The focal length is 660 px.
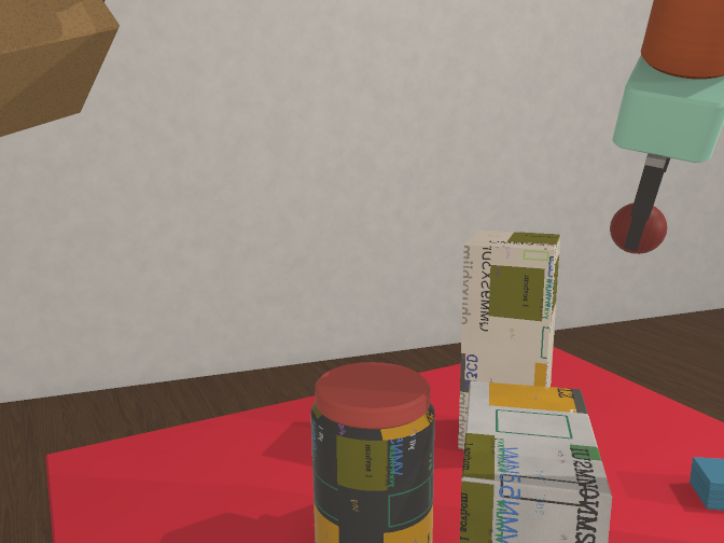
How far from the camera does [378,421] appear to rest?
0.424m

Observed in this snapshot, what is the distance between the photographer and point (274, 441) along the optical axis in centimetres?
66.3

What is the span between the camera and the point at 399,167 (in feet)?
9.143

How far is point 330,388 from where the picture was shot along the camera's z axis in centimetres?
45.3

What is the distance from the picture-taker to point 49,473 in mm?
602

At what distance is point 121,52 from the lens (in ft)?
7.647

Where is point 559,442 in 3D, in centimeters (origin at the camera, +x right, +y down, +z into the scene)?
(9.4, 8.2, 32.3)

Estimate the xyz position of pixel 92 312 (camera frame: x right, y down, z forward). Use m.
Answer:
(-1.053, 0.162, 2.514)

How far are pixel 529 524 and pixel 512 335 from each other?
0.322 m

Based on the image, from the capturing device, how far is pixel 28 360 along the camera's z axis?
8.128 feet

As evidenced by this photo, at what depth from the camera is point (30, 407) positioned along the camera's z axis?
2.442 meters

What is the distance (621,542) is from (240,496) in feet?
1.008

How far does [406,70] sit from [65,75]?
2.536m

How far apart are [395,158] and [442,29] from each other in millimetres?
546

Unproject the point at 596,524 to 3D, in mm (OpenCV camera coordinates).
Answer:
(98, 106, 286)

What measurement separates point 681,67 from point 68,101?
1.141 feet

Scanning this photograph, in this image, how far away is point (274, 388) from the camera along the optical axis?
2.612 metres
